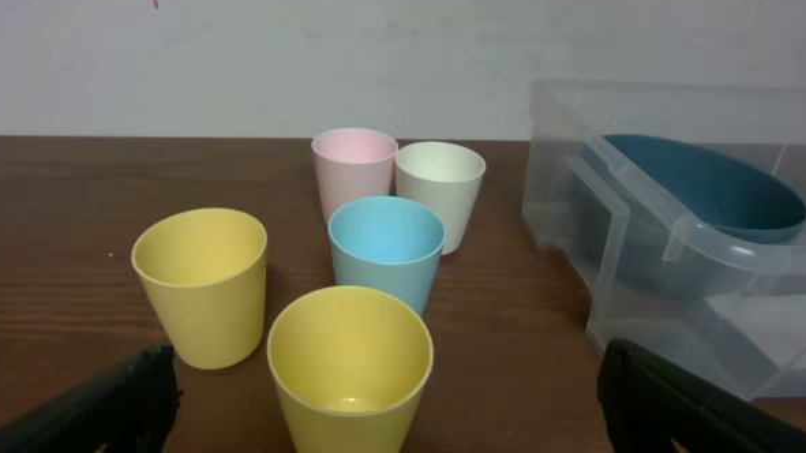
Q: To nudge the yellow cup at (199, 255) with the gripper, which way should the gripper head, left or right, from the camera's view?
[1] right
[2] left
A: 2
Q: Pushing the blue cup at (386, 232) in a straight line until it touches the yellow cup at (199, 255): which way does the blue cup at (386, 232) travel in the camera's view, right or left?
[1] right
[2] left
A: 2
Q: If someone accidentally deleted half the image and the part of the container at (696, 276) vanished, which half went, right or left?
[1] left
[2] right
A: 2
